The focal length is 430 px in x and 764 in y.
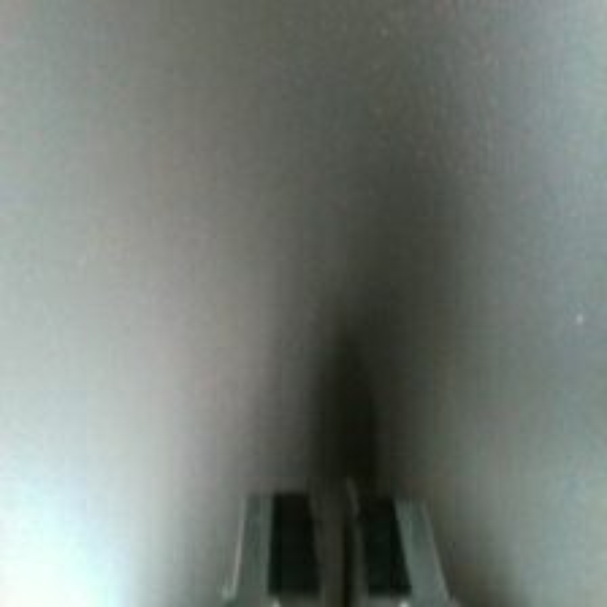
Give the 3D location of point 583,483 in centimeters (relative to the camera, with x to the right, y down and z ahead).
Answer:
(5.9, 2.2, 9.1)

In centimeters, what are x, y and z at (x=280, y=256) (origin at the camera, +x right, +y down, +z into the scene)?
(-0.6, -0.5, 8.9)

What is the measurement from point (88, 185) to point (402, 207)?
0.060 metres

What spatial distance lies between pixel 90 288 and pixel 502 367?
0.264 feet

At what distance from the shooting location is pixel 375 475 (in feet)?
0.286

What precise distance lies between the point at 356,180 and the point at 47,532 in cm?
8.7

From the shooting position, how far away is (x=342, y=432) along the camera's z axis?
9.3cm

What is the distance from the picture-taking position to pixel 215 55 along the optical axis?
0.273 feet

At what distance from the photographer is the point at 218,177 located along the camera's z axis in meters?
0.087

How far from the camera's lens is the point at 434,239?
8.6cm

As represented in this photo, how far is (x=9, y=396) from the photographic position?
0.097 m

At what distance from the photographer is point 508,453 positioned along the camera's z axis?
9.1cm

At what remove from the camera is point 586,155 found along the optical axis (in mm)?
81

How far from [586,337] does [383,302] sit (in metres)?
0.041

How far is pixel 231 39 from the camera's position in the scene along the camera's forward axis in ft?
0.271

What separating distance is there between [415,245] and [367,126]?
0.017 m

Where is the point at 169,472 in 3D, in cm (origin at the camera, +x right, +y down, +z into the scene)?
(-3.2, 2.2, 9.8)
